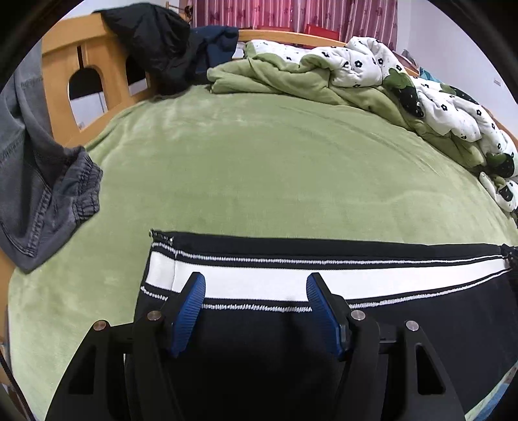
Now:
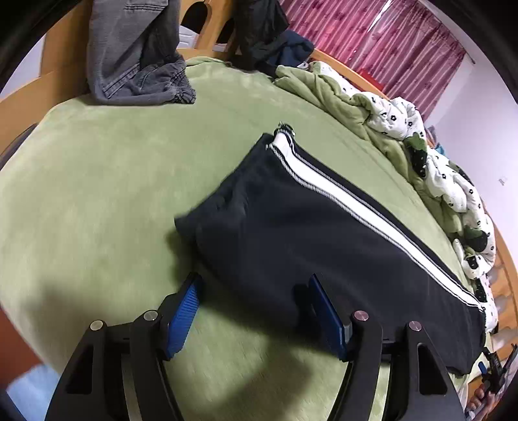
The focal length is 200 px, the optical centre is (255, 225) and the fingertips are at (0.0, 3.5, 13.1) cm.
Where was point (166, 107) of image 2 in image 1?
[75, 239]
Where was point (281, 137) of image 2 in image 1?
[156, 259]
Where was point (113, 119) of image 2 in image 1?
[42, 292]
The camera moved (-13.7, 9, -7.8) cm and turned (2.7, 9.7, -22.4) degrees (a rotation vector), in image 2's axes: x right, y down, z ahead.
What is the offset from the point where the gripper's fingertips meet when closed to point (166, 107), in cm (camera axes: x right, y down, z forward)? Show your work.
Same point in image 1: (75, 239)
Lens distortion: too large to triangulate
Estimated depth: about 21.9 cm
Right of the camera: about -12.2 cm
Down from the camera: about -16.1 cm
Offset = (right, down, depth) - fingertips = (-12.2, -16.1, 21.9) - (0.0, 3.5, 13.1) = (-12.2, -19.6, 8.8) cm
Between the fingers? no
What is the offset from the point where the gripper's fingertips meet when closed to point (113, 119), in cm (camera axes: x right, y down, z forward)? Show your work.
Same point in image 1: (42, 292)
Lens distortion: too large to triangulate
Estimated depth: about 15.6 cm
Right of the camera: about -15.7 cm
Down from the camera: about -11.7 cm
Offset = (right, down, depth) - fingertips = (-15.7, -11.7, 15.6) - (0.0, 3.5, 13.1) = (-15.7, -15.2, 2.5) cm
Between the fingers? no
